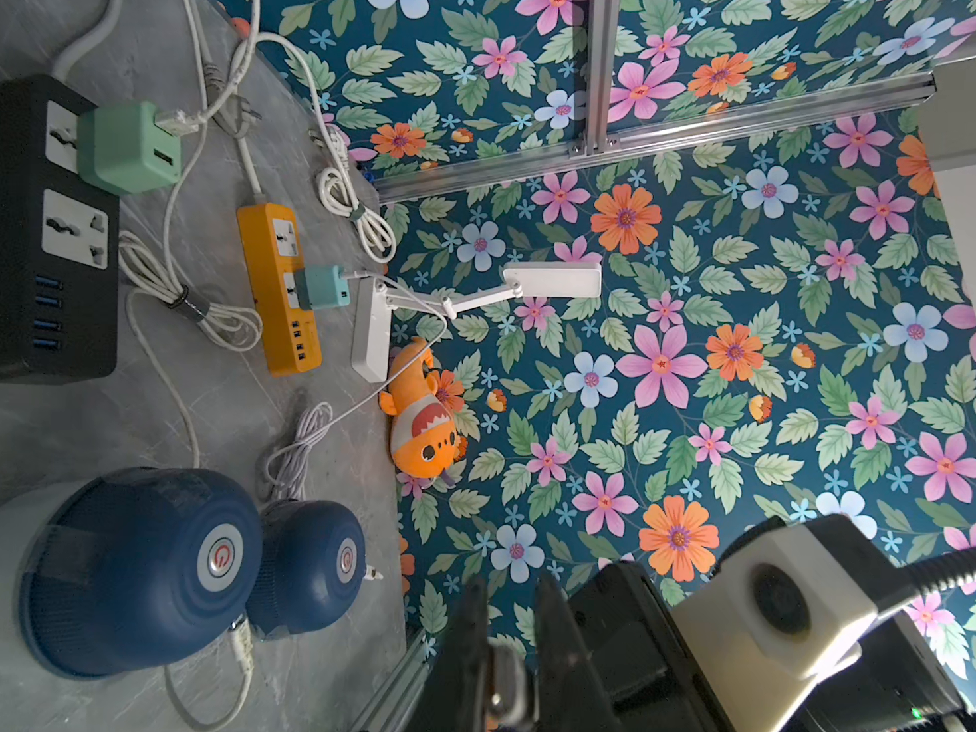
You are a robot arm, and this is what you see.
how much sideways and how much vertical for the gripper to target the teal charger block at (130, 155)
left 22.1 centimeters, up 6.3 centimeters
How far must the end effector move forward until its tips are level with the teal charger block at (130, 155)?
21.0 centimeters
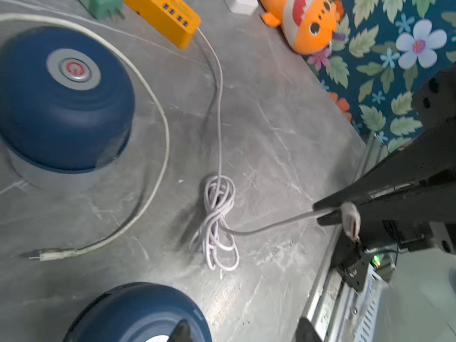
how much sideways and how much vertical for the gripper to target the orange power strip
left 12.9 centimeters, up 13.3 centimeters
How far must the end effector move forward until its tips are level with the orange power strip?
35.8 centimeters
